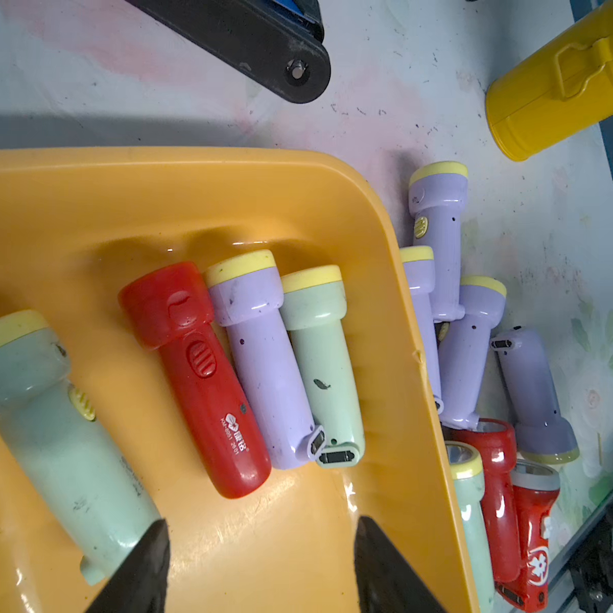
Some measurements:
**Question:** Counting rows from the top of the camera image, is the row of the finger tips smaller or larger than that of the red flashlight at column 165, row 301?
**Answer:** Larger.

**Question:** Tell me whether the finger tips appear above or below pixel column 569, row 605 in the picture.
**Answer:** Above.

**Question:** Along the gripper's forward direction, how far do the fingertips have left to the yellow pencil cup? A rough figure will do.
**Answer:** 308 millimetres.

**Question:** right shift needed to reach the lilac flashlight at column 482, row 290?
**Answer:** Yes.

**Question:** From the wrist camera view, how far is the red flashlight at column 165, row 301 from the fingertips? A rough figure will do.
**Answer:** 110 millimetres.

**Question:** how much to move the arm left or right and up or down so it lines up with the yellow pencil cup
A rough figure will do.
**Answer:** 290 millimetres right and 136 millimetres up.

